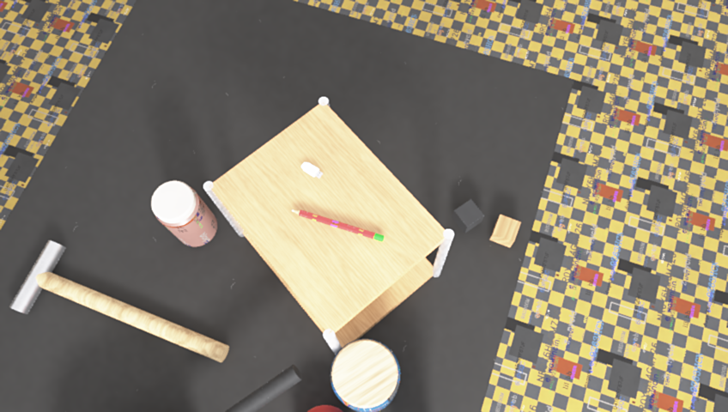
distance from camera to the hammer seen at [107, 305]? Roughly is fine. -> 876 millimeters.
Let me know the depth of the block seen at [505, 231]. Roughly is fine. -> 890 millimeters.
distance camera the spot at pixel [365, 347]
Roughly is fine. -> 748 millimeters.
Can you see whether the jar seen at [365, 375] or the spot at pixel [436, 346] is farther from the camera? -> The spot at pixel [436, 346].
